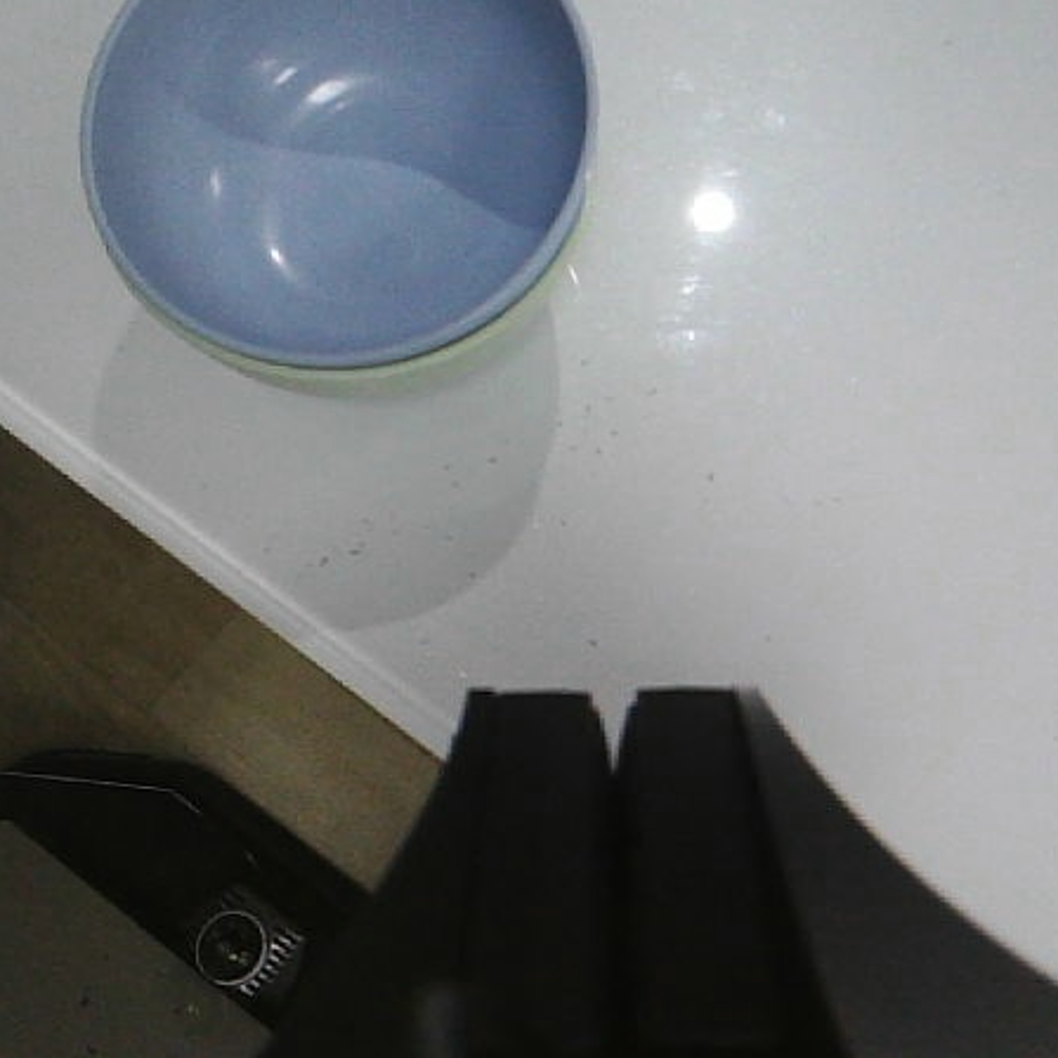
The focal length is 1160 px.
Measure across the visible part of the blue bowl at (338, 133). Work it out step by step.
Physical size ≈ 12.9 cm
Opposite edges: (83, 147), (586, 147)
Apparent size = 586 - 83 = 503 px
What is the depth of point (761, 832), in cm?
9.0
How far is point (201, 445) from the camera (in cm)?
34.4
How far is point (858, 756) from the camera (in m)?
0.319
